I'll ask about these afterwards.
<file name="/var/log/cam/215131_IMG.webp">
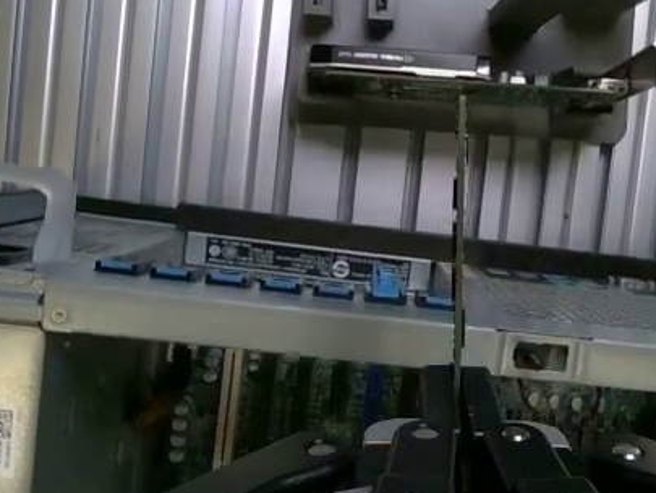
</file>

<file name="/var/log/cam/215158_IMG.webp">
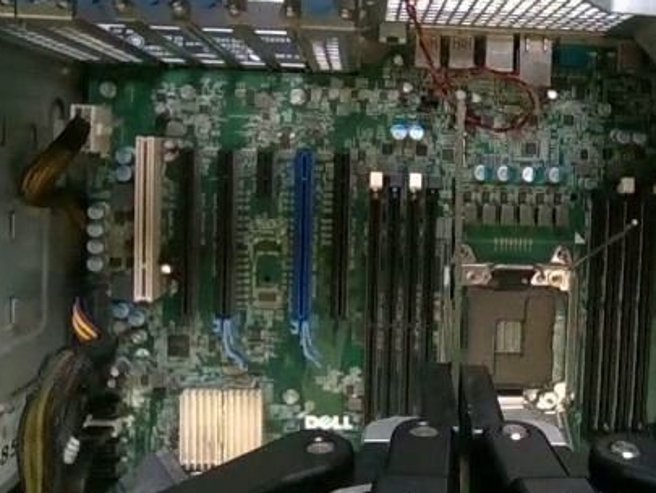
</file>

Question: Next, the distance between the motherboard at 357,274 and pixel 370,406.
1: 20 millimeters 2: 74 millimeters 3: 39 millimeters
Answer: 2

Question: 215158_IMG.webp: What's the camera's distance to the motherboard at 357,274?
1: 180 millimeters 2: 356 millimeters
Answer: 2

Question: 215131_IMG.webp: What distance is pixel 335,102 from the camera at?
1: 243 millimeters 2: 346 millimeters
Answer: 2

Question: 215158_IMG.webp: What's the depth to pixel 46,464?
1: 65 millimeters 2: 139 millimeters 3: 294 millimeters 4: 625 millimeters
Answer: 3

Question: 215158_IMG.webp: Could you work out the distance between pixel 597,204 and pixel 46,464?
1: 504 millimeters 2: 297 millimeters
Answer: 2

